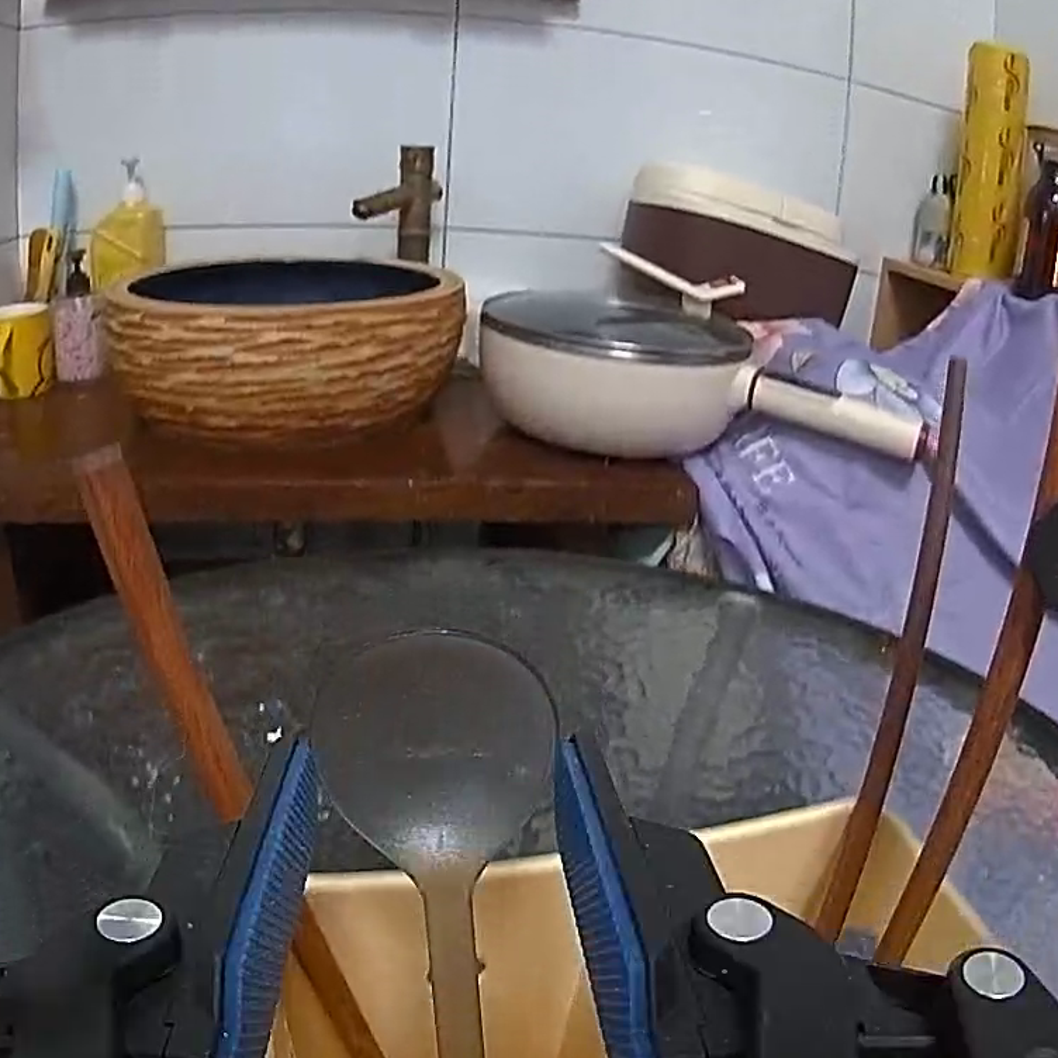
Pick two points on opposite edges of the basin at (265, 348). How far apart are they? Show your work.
True size ~ 33.9 cm
Edges: (109, 351), (455, 351)
Size in pixels = 455 - 109 = 346 px
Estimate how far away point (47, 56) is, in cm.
94.8
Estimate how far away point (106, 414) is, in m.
0.904
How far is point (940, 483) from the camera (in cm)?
17.7
